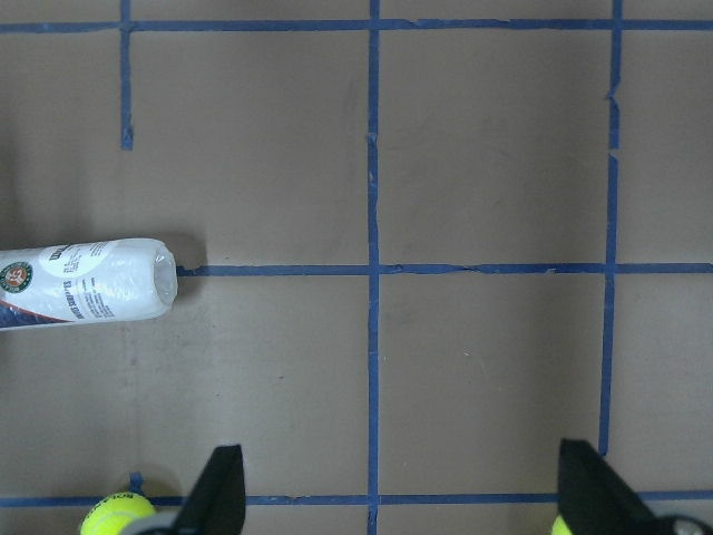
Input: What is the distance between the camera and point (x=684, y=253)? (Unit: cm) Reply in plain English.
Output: Point (x=684, y=253) appears at a camera distance of 51.6 cm.
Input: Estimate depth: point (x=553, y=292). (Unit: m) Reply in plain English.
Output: Relative to the camera, point (x=553, y=292) sits at a depth of 0.518 m.
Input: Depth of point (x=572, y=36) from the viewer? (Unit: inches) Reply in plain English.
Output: The range from the camera to point (x=572, y=36) is 19.7 in.
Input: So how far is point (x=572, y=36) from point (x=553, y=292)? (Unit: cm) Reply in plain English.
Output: The straight-line distance between point (x=572, y=36) and point (x=553, y=292) is 25.2 cm.
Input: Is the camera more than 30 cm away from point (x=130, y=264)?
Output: Yes
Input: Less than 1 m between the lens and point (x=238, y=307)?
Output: Yes
